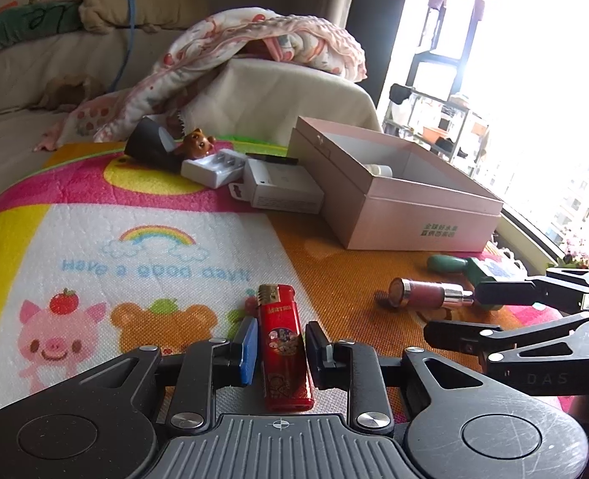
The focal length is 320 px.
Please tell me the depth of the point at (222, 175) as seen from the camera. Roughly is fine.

12 inches.

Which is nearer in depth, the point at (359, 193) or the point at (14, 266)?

The point at (14, 266).

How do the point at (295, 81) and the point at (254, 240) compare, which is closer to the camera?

The point at (254, 240).

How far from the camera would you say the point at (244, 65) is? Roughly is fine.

17 inches.

